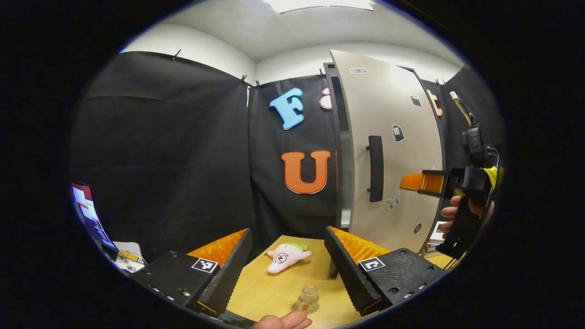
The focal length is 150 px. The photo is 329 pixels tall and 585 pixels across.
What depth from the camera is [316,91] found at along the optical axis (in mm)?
903

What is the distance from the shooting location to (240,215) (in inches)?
33.83

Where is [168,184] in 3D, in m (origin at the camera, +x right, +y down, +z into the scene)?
(-0.620, 0.103, 0.542)

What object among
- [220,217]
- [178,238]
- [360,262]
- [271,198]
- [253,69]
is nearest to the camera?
[360,262]

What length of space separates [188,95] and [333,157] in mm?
949

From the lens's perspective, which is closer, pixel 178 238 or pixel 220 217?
pixel 178 238

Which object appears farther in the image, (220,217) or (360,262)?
(220,217)

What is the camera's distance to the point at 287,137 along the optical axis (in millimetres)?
933

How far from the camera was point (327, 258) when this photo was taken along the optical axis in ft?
1.88

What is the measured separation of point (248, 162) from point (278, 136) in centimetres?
27.9

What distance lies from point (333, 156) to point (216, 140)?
695 millimetres

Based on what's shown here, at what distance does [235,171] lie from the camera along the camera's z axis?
864mm

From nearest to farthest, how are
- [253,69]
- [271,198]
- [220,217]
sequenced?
[220,217] < [271,198] < [253,69]

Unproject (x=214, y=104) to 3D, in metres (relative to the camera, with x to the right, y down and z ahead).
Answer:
(-0.477, -0.438, 0.741)

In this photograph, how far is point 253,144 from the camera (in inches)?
38.23

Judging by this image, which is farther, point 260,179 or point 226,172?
point 260,179

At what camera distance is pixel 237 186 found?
86.8cm

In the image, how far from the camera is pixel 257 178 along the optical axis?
948mm

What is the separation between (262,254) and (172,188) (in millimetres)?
607

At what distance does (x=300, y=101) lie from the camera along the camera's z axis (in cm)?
92.5

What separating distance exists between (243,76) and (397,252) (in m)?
1.32

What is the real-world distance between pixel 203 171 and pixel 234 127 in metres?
0.38

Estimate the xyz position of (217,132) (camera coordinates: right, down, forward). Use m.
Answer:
(-0.440, -0.234, 0.780)
